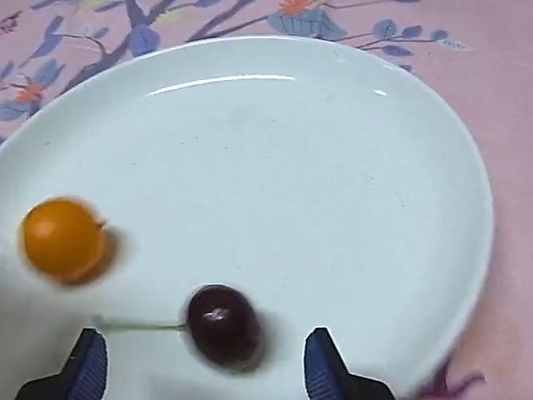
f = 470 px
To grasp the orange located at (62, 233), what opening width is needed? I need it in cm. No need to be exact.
4
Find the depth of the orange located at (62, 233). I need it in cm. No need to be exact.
19
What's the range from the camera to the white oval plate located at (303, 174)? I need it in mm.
226
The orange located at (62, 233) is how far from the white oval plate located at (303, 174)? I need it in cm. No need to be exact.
12
